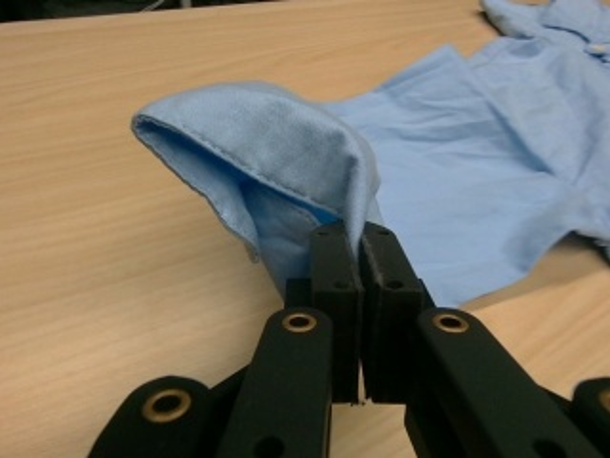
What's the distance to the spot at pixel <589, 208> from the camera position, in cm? ~23.7 cm
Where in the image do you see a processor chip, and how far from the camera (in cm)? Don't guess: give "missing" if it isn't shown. missing
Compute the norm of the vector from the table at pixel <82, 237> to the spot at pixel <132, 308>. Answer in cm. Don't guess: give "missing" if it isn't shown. ~5.3 cm
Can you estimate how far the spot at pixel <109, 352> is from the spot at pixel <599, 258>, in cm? ~25.3 cm
